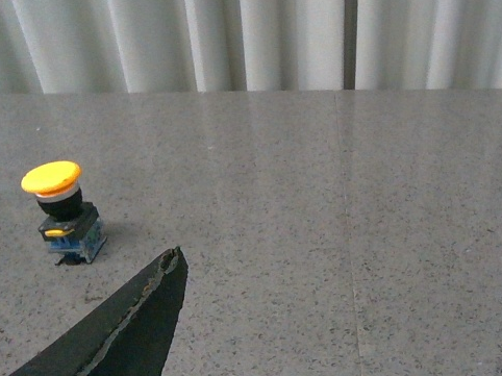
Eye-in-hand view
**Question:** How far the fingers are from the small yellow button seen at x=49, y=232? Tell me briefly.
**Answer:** It measures 11.0 inches.

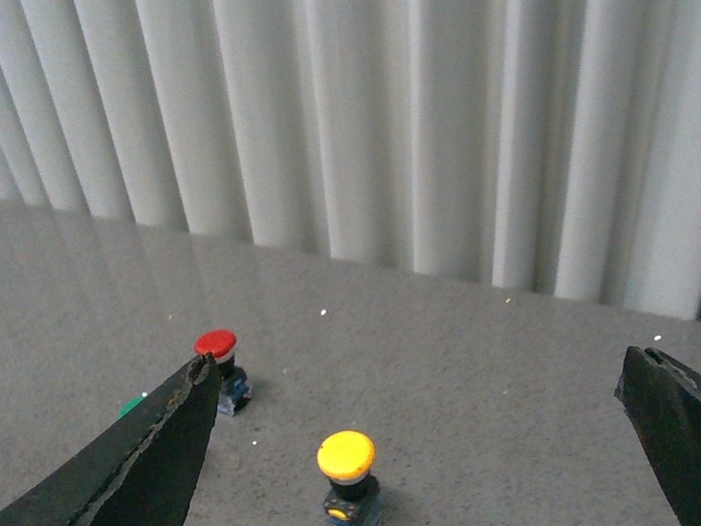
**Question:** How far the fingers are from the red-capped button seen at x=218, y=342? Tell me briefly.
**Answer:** It measures 15.3 inches.

